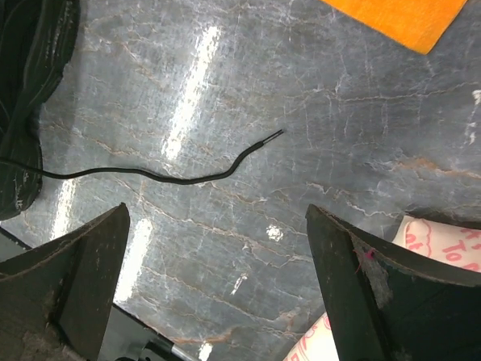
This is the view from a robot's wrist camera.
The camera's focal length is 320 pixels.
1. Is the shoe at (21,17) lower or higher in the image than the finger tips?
higher
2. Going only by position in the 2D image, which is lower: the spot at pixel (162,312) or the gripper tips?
the spot at pixel (162,312)
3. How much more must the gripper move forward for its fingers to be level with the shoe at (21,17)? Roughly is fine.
approximately 14 cm
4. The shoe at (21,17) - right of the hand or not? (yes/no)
no
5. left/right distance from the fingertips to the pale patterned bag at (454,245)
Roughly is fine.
right by 14 cm
